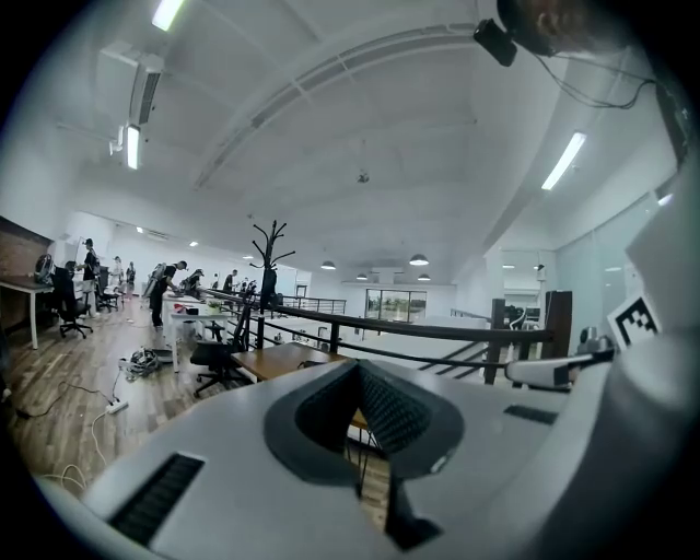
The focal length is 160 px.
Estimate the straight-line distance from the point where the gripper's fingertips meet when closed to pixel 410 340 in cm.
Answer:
270.5

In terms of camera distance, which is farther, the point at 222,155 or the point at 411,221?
the point at 411,221

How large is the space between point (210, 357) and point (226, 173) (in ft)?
12.377

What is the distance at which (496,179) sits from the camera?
149.8 centimetres

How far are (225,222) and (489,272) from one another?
21.670 feet

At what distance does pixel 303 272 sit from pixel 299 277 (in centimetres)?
24.2

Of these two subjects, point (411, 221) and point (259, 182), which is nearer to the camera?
point (259, 182)

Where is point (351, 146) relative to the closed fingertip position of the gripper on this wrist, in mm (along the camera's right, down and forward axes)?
(-53, -2341, 2302)

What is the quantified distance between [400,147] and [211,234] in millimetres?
4903

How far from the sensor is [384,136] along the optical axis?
7.074 feet

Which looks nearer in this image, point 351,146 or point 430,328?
point 430,328

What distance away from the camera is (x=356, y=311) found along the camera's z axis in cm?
620.0

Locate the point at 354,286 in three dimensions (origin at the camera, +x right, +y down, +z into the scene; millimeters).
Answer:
(28, 304, 6382)

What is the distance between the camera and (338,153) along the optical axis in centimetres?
258.6

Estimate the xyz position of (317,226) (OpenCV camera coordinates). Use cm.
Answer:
(-126.9, -178.8, 553.9)

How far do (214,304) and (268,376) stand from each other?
1.947m

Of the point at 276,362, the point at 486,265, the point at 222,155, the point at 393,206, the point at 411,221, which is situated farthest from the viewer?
the point at 411,221

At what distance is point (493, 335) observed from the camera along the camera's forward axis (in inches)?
33.30

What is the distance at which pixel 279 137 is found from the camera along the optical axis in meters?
2.150

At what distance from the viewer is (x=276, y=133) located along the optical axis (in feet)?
6.795

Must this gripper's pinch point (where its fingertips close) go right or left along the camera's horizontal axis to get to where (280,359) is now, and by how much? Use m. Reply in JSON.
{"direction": "left", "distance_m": 0.497}

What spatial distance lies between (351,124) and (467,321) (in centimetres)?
348.5

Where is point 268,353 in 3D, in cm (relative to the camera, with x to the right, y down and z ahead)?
(-61.3, 54.2, 104.6)

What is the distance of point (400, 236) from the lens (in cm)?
558.4

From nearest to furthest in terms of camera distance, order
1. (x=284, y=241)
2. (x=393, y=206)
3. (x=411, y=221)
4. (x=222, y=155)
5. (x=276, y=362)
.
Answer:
1. (x=276, y=362)
2. (x=222, y=155)
3. (x=393, y=206)
4. (x=411, y=221)
5. (x=284, y=241)

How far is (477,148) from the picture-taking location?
5.837 ft

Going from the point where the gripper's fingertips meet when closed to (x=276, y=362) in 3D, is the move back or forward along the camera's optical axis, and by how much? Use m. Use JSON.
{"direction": "forward", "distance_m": 0.809}
